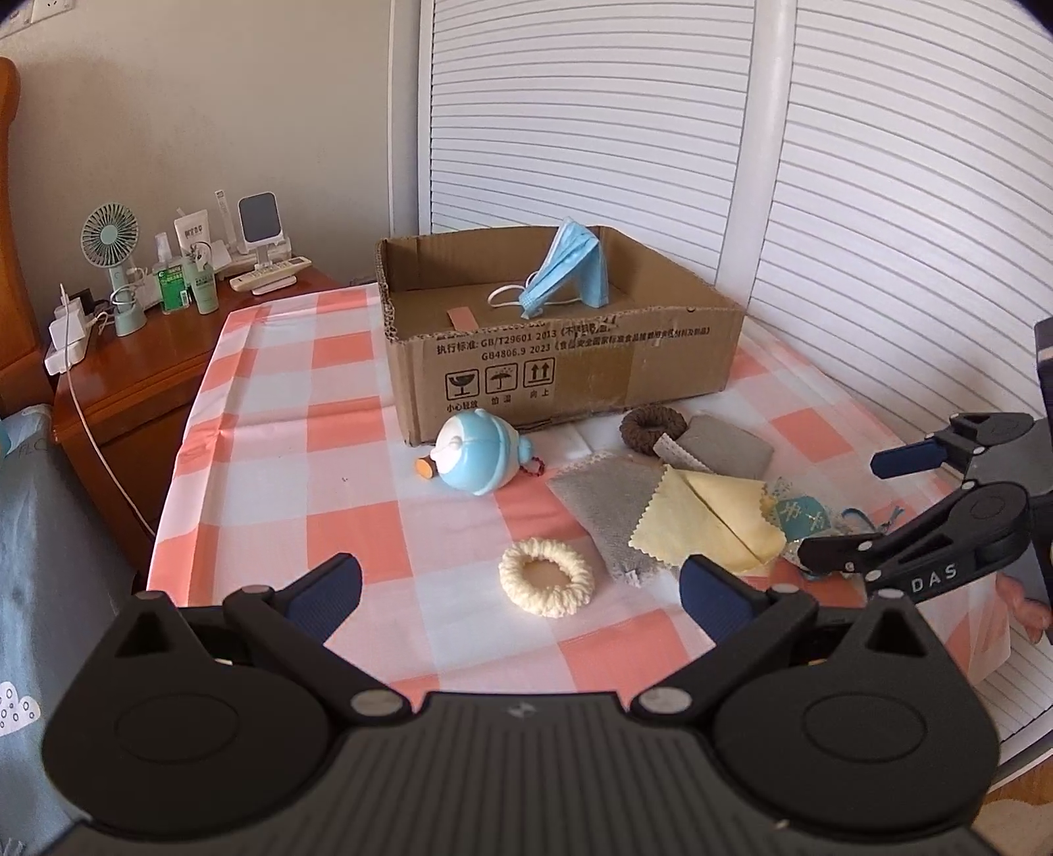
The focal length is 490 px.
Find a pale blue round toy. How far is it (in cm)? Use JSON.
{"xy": [477, 453], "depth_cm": 25.8}
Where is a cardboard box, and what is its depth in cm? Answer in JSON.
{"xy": [663, 340], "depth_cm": 32.0}
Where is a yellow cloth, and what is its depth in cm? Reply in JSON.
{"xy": [711, 515], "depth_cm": 24.0}
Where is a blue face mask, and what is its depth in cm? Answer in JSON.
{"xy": [576, 253], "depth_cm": 40.2}
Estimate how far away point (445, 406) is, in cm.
29.7
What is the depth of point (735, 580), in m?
0.108
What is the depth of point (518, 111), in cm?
71.5
